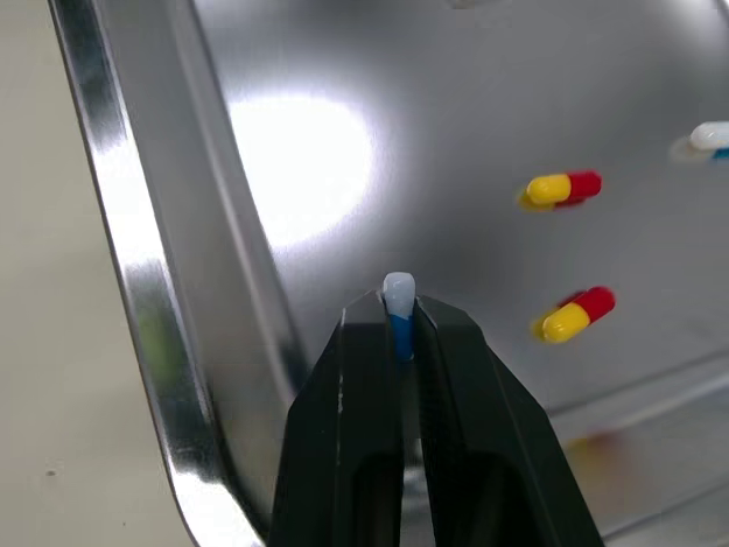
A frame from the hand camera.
If you stretched a string from the blue-white capsule at pixel column 395, row 293 straight to point column 476, row 371, how long would it be? 36 mm
Depth to point column 292, row 336, please. 111 mm
Estimate the camera's range to the blue-white capsule at pixel column 395, row 293. 103 mm
How far from the camera would you say point column 266, row 483 is? 91 mm
how about point column 691, row 416, is it farther than 300 mm from the camera
Reply YES or NO. NO
Please determine whether point column 476, row 371 is closer to the camera than point column 358, row 236. Reply YES or NO. YES
Range to point column 329, row 235? 116 mm
